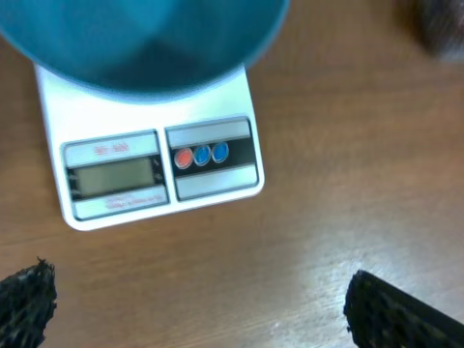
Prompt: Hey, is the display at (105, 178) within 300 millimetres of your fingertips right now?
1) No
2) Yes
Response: 2

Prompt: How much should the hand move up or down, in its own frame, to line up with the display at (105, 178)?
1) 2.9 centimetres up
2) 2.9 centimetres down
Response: 2

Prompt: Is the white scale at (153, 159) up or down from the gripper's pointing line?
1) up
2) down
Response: 2

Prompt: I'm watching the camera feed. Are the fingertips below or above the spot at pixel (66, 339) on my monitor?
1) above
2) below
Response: 1

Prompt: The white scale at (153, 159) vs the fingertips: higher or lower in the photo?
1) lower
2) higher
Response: 2

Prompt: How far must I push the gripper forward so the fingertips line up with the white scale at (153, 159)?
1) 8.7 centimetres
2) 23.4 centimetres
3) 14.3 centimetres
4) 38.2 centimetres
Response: 3

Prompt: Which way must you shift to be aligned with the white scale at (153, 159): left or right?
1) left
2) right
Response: 1

